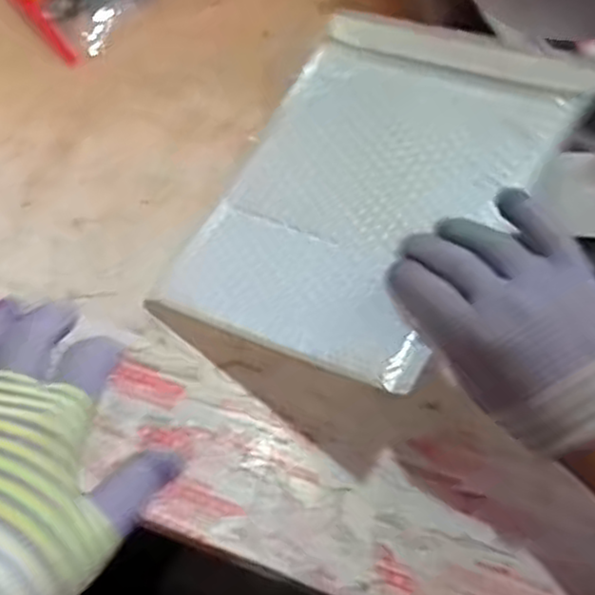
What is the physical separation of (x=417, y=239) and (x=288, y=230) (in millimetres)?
90

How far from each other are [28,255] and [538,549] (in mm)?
387

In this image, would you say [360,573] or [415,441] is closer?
[360,573]

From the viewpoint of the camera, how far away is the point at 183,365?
0.510 metres

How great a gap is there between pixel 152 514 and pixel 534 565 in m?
0.227

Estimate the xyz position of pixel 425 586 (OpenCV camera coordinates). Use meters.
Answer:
(0.072, 0.170, 0.459)

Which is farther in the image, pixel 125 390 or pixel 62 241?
pixel 62 241

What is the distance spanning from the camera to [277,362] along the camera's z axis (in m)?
0.513

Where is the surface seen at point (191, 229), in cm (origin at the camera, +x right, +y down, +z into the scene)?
(-8.0, -4.9, 56.9)

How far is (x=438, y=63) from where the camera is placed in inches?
24.11

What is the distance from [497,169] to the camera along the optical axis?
0.548 m

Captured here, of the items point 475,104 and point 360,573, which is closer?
point 360,573

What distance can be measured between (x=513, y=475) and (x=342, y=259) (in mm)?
173

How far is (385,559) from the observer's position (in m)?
0.463

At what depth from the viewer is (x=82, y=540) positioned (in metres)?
0.266

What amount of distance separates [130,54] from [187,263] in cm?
22.0

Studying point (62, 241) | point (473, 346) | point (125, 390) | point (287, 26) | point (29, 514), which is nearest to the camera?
point (29, 514)

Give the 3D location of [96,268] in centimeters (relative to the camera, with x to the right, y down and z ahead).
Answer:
(-14.7, -2.1, 54.7)

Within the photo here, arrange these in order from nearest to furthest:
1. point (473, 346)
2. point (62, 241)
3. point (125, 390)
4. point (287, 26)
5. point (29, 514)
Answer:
point (29, 514), point (473, 346), point (125, 390), point (62, 241), point (287, 26)

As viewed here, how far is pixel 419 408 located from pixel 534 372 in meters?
0.098

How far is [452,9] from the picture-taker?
61.4 centimetres

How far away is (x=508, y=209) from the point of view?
1.578 ft

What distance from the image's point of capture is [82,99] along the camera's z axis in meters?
0.617
